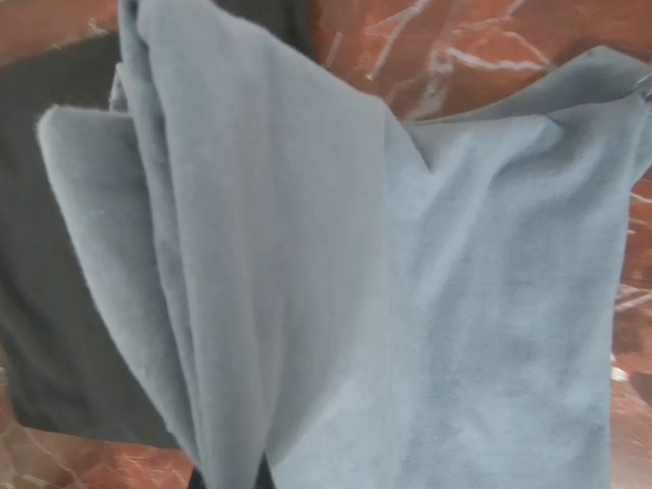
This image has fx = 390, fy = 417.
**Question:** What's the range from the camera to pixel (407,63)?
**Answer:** 21.6 centimetres.

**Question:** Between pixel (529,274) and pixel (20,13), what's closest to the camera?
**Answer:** Pixel (529,274).

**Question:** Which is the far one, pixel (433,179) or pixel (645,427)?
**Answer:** Pixel (645,427).

